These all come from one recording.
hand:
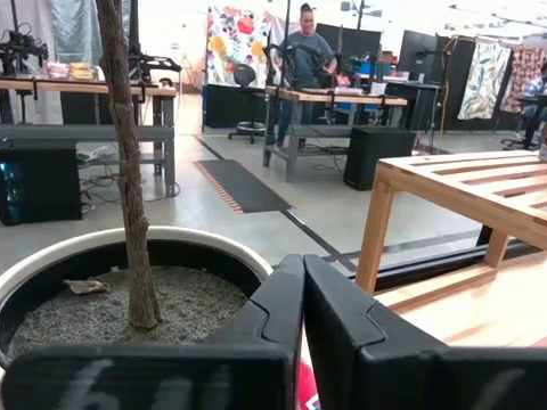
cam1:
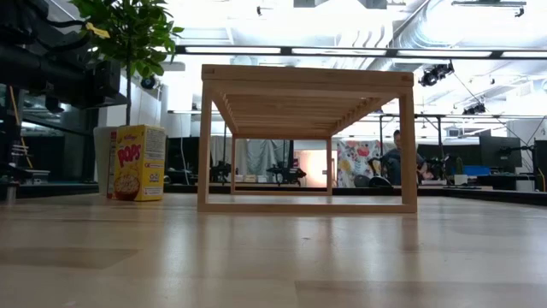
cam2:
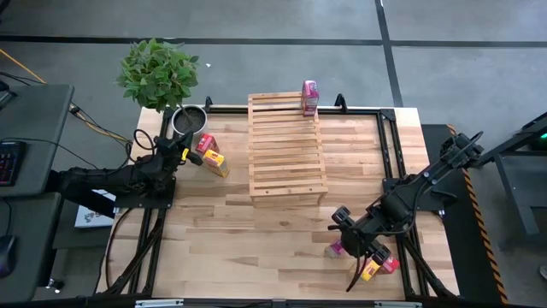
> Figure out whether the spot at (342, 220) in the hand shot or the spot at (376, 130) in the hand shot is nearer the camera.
The spot at (342, 220) in the hand shot is nearer the lens.
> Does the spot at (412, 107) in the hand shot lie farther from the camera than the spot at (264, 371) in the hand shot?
Yep
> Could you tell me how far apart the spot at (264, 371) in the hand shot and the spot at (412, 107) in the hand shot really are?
Roughly 429 cm in a straight line.
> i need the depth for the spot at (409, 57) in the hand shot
Approximately 408 cm.
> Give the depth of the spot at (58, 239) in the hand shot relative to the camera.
224 cm or so.
